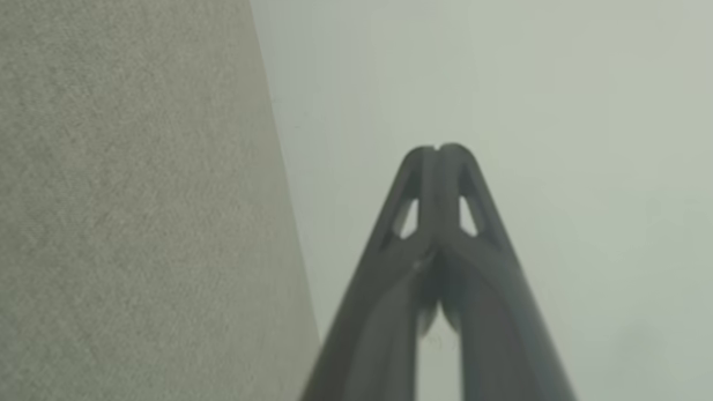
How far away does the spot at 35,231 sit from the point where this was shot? 8.2 inches.
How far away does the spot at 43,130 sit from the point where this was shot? 8.2 inches.
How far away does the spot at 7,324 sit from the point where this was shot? 7.9 inches.
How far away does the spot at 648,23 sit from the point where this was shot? 21.9 inches.
